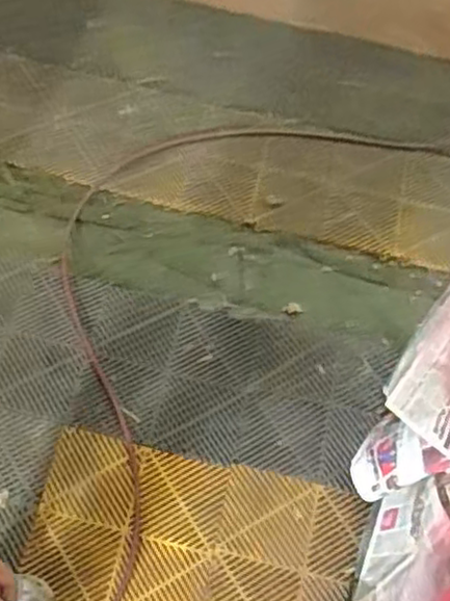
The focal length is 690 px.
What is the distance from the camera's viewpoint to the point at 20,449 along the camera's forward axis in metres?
1.477

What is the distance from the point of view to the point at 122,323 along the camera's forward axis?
1667mm

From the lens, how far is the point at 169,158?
1975 millimetres

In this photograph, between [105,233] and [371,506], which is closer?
[371,506]

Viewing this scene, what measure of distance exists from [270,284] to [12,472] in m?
0.816

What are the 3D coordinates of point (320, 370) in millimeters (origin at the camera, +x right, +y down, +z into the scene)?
(225, 173, 1710)

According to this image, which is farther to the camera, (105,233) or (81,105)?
(81,105)

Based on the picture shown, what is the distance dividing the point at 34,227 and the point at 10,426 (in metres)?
0.555

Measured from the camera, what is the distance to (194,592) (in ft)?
4.610

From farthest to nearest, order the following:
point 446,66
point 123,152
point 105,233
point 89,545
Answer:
point 446,66, point 123,152, point 105,233, point 89,545

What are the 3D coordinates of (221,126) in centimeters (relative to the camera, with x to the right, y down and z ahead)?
(-1.8, -48.3, 206.2)

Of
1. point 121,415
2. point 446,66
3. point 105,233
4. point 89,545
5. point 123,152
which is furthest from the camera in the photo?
point 446,66

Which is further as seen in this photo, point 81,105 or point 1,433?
point 81,105

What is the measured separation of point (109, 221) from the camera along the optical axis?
1834 mm

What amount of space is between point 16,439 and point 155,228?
2.243ft

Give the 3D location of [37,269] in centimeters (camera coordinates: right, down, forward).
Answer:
(-45.8, -7.5, 167.3)

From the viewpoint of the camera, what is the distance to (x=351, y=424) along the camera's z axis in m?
1.642

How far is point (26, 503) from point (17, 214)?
0.770 metres

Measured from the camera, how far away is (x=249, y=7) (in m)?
2.608

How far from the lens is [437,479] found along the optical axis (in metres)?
1.217

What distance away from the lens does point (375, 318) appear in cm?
182.7

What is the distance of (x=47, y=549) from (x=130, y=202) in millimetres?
937

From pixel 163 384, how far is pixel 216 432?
16.8 centimetres
